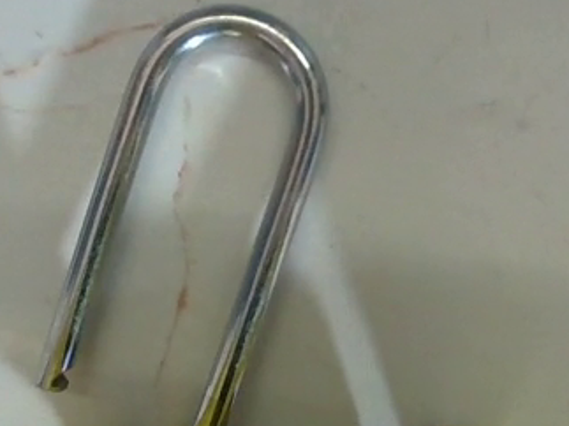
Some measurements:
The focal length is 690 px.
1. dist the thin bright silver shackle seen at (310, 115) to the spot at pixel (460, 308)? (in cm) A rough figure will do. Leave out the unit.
3
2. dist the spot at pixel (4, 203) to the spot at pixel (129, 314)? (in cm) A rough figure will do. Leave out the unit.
2
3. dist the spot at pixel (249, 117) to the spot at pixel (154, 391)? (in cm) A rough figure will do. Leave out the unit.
4
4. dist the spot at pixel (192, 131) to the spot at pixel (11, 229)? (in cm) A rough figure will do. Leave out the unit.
3
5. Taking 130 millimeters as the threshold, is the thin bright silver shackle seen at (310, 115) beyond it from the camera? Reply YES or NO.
NO
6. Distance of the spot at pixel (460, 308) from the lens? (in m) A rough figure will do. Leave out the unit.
0.09
